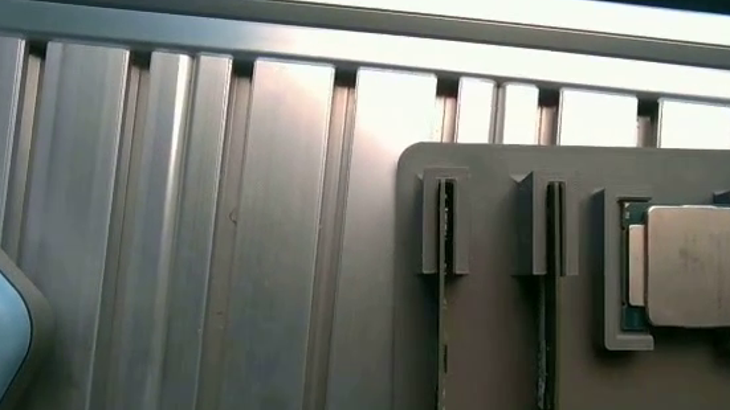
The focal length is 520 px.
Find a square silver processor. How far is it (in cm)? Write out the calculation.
Location: (698, 269)
Edges: (699, 206), (699, 327)
Size in the image = 327 - 206 = 121 px
True size: about 4.2 cm
Depth = focal length * true size / size in the image = 520 * 4.2 / 121 = 18.0 cm
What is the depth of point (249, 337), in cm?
19.8
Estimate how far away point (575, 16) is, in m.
0.207
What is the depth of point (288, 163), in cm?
20.1
